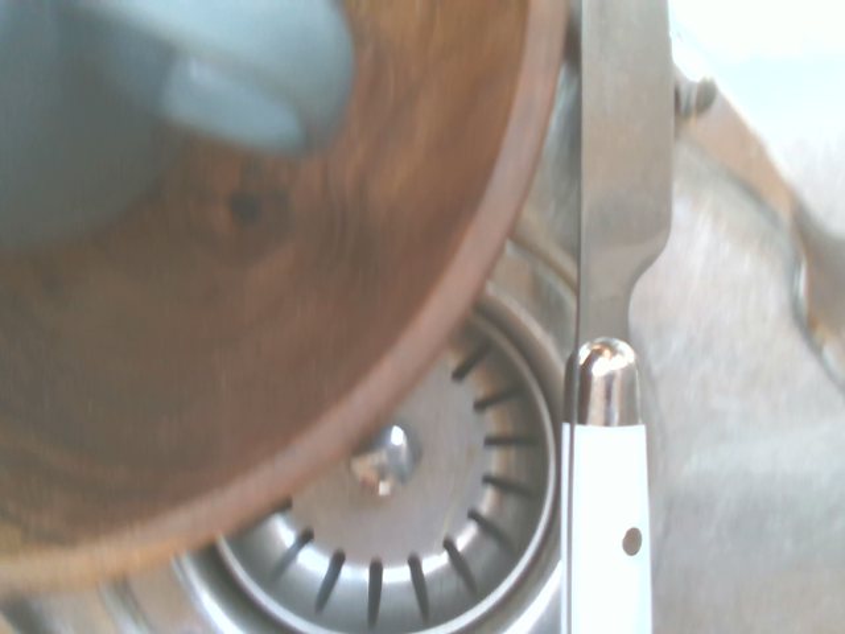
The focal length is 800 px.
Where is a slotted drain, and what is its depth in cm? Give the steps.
Pixel: (420, 554)
Edge pixels: (364, 451), (497, 601)
Apparent size = √((497 - 364)² + (601 - 451)²) = 200 px
True size ≈ 4.5 cm
Distance = focal length × true size / apparent size = 800 × 4.5 / 200 = 18.0 cm
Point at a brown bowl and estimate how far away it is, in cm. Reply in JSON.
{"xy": [201, 353], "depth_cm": 15.1}
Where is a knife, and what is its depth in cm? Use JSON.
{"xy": [626, 46], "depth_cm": 14.4}
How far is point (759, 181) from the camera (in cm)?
16.7
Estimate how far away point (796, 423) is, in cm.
16.7
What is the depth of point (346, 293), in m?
0.146
